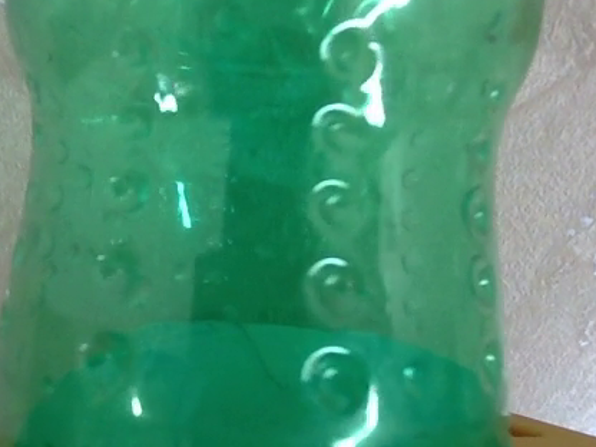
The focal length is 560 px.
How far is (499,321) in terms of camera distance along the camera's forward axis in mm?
108

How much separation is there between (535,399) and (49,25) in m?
0.11

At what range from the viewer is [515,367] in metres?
0.11

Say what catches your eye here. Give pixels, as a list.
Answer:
- green bottle (262, 217)

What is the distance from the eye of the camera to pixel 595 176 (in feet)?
0.36

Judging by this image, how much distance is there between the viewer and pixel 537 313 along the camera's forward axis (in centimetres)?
10.9

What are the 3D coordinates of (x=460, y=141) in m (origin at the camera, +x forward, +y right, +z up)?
(0.103, 0.029, 0.015)

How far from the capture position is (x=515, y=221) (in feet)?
0.36

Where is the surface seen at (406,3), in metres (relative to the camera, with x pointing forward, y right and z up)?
(0.092, 0.017, 0.035)

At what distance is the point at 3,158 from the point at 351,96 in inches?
2.53

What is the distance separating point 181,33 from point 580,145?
0.08 metres

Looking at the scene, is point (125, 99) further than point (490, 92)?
No

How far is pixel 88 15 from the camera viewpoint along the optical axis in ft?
0.27

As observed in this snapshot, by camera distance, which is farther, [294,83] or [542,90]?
[542,90]

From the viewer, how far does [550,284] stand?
0.358 feet

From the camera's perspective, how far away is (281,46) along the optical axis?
83mm

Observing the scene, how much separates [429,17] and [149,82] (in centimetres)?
4.8

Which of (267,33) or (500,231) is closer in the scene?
(267,33)
